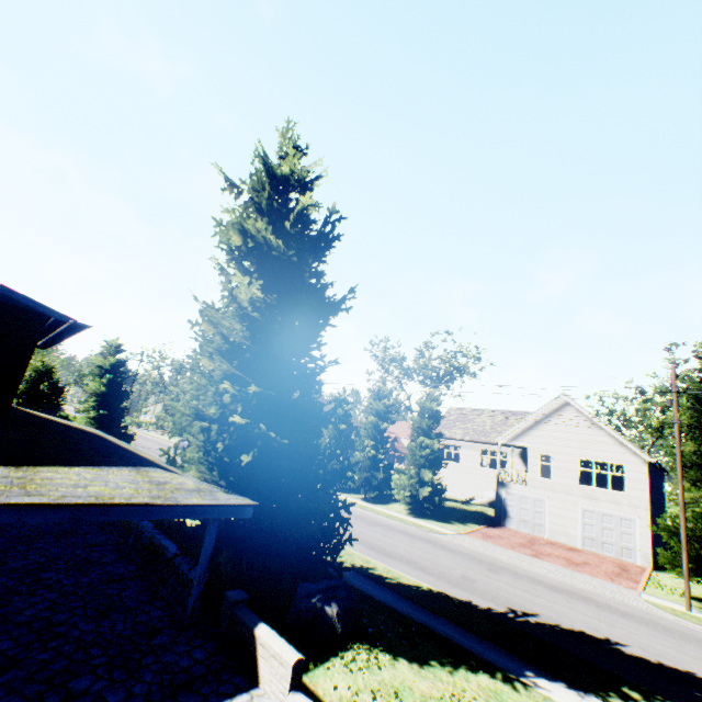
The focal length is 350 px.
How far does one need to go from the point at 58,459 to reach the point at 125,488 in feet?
6.24

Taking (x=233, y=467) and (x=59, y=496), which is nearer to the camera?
(x=59, y=496)

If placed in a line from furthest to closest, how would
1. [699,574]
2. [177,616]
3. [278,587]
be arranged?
[699,574] > [278,587] > [177,616]

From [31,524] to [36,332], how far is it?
8.07 metres

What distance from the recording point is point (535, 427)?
29.7 meters

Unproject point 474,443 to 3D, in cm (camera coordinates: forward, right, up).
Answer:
(3784, 1330, -999)

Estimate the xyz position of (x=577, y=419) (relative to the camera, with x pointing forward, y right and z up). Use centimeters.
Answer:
(2783, 1796, -544)

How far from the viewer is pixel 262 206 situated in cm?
1029

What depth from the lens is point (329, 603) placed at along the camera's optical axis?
9.27m

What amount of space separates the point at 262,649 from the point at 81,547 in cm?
867

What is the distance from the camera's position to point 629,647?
11656 mm

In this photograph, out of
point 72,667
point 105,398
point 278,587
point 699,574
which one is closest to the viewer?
point 72,667

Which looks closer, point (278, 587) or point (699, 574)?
point (278, 587)

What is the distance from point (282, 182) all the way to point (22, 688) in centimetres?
1302

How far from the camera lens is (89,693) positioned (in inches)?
239

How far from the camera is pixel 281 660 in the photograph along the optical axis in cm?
678

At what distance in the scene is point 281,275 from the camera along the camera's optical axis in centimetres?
1106

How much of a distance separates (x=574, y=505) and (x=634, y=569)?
4.94 meters

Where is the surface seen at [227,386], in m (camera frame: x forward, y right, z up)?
(10.00, -3.52, -1.02)

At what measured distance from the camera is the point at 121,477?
8.19 m

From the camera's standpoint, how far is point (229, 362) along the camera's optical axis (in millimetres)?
11445

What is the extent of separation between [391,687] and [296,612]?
289 centimetres

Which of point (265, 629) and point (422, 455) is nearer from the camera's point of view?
point (265, 629)
